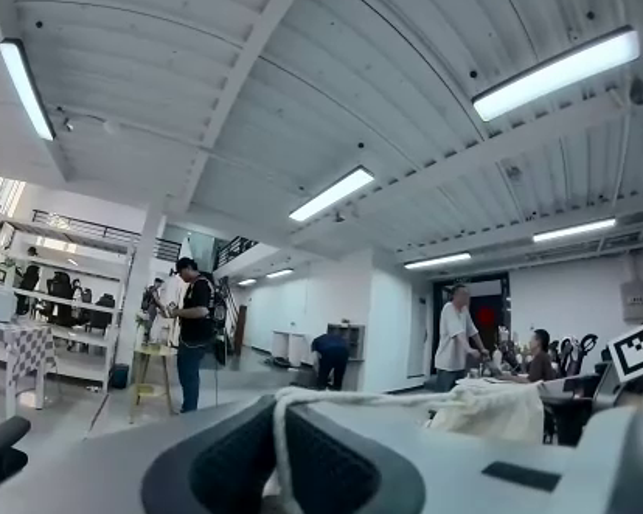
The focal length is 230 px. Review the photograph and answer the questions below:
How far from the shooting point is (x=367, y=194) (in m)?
3.09

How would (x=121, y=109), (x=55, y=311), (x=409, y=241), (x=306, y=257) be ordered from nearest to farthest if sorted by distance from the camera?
(x=121, y=109)
(x=55, y=311)
(x=409, y=241)
(x=306, y=257)

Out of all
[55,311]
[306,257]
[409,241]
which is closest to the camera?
[55,311]

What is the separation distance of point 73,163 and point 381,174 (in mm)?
4079

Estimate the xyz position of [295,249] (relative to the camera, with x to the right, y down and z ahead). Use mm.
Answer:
(-484, -153, 4466)

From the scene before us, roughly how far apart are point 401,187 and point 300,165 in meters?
1.19

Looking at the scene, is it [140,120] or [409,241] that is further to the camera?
[409,241]

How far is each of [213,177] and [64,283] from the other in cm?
258.2

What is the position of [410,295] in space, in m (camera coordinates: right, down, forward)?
(2.030, 0.842, 5.221)

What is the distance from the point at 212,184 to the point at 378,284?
339.8cm

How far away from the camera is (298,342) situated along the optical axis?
4.94 meters

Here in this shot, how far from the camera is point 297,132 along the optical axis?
214.5cm

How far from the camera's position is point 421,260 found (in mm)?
4097

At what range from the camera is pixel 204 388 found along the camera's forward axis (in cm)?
291.1

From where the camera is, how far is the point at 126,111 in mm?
1606

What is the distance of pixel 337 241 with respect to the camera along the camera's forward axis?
180.07 inches

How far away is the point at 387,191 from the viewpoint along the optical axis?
2.88m

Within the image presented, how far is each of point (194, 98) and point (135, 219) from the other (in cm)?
585.9

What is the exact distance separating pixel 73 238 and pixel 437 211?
508.3 centimetres

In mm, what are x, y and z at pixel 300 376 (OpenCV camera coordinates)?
(-338, 2263, 4071)

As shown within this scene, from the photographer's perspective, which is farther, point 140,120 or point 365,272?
point 365,272

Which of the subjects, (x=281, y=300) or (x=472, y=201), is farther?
(x=281, y=300)

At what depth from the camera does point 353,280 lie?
467.8 centimetres
